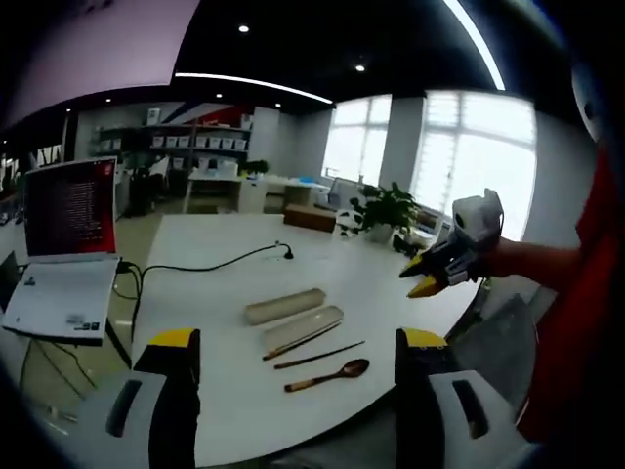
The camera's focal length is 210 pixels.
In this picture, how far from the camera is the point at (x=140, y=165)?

Maybe 285.8 cm.

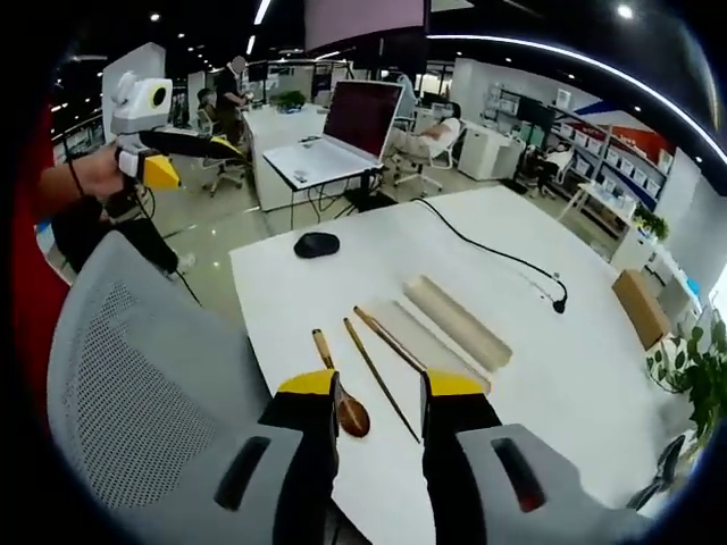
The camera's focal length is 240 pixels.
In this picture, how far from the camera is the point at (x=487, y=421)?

Maybe 6.0 cm.

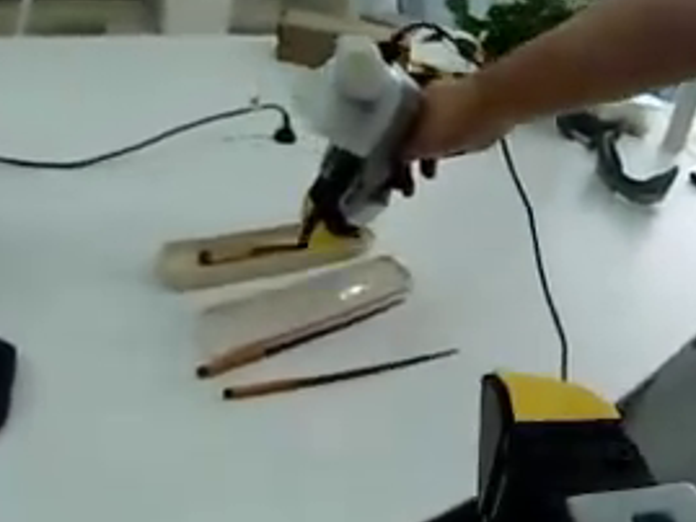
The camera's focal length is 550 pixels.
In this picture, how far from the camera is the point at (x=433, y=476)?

Maybe 40.7 cm.

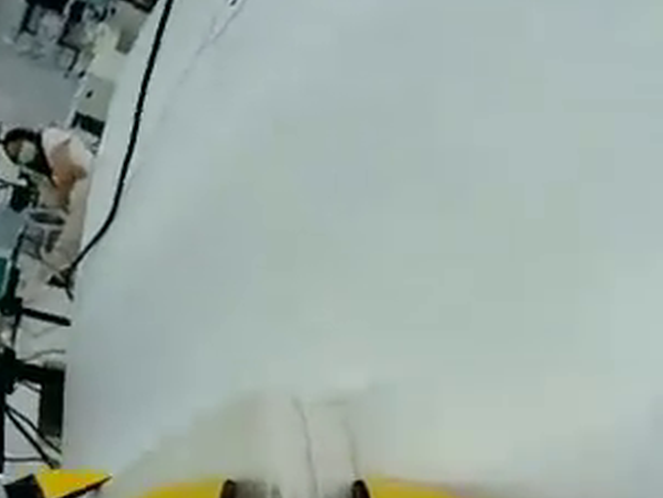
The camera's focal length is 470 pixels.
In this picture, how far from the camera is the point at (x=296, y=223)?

Maybe 19.6 cm.

